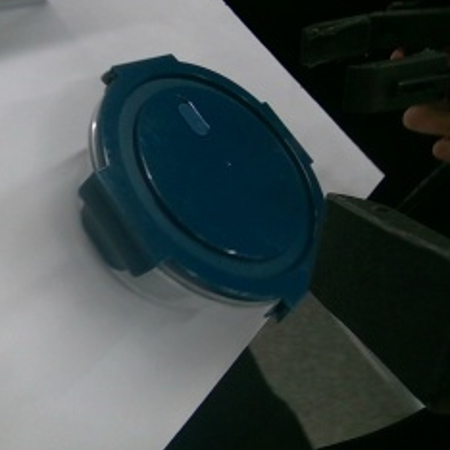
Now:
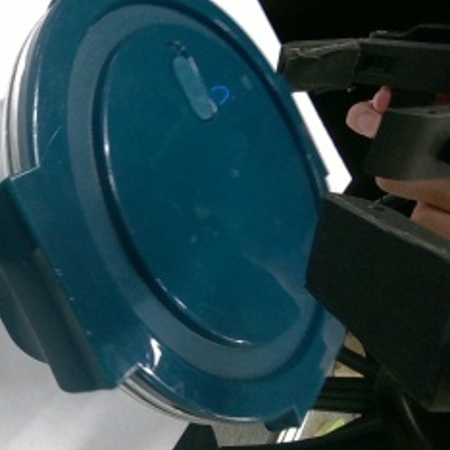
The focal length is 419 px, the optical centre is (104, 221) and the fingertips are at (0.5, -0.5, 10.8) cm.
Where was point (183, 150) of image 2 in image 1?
[190, 155]
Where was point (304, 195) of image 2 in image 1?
[288, 169]
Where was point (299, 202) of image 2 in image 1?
[284, 175]
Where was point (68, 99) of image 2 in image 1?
[119, 136]
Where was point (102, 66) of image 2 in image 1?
[135, 117]
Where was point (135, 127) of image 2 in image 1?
[158, 146]
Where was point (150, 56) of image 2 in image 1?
[163, 107]
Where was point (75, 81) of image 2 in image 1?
[122, 127]
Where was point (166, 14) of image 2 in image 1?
[170, 81]
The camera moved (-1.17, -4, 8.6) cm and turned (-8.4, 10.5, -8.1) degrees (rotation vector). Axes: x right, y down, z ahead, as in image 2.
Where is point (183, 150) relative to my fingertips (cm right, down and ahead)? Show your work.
Same point in image 1: (190, 155)
Lens distortion: small
With the camera's turn undone = (190, 155) rotated by (8.4, -10.5, 8.1) degrees = (126, 100)
Parallax in x = 126 − 183 = -57 px
Pixels from centre = 126 − 104 = 22 px
Depth = (focal length × move right − pixels from centre × move ahead) ÷ parallax = (419 × (-1.17) − 22 × 8.6) ÷ (-57) = (-490.23 − 189.2) ÷ (-57) = -679.43 ÷ (-57) = 11.9 cm
Right of the camera = (x − centre x) × depth ÷ focal length = (183 − 104) × 11.9 ÷ 419 = 2.2 cm
Down from the camera = (y − centre y) × depth ÷ focal length = (150 − 221) × 11.9 ÷ 419 = -2.0 cm
From the fingertips = (right, down, depth) − fingertips = (2.2, -2.0, 11.9) − (0.5, -0.5, 10.8) = (1.7, -1.5, 1.1) cm
Between the fingers? no
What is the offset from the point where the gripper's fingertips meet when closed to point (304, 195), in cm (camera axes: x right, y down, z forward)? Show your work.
Same point in image 1: (288, 169)
Lens distortion: small
With the camera's turn undone = (288, 169) rotated by (8.4, -10.5, 8.1) degrees = (215, 131)
Parallax in x = 215 − 304 = -89 px
Pixels from centre = 215 − 104 = 111 px
Depth = (focal length × move right − pixels from centre × move ahead) ÷ parallax = (419 × (-1.17) − 111 × 8.6) ÷ (-89) = (-490.23 − 954.6) ÷ (-89) = -1444.83 ÷ (-89) = 16.2 cm
Right of the camera = (x − centre x) × depth ÷ focal length = (304 − 104) × 16.2 ÷ 419 = 7.7 cm
Down from the camera = (y − centre y) × depth ÷ focal length = (195 − 221) × 16.2 ÷ 419 = -1.0 cm
From the fingertips = (right, down, depth) − fingertips = (7.7, -1.0, 16.2) − (0.5, -0.5, 10.8) = (7.2, -0.5, 5.4) cm
Between the fingers? no
